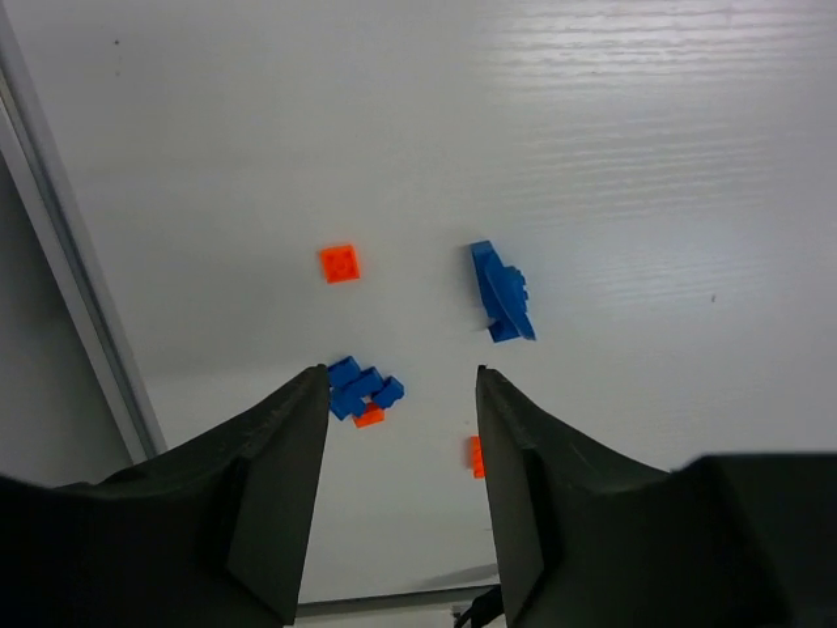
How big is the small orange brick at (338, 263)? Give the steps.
Real size: about 1.7 cm
Edges: (323, 267), (358, 260)
Apparent size = sqrt((358 - 323)^2 + (267 - 260)^2) = 36 px
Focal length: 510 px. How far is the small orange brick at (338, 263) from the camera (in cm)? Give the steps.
Depth = focal length * real size / apparent size = 510 * 1.7 / 36 = 24.1 cm
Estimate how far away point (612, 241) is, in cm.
24.8
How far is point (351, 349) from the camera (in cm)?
26.7
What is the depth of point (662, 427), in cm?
30.2
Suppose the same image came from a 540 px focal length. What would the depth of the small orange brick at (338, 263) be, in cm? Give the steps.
Depth = focal length * real size / apparent size = 540 * 1.7 / 36 = 25.5 cm
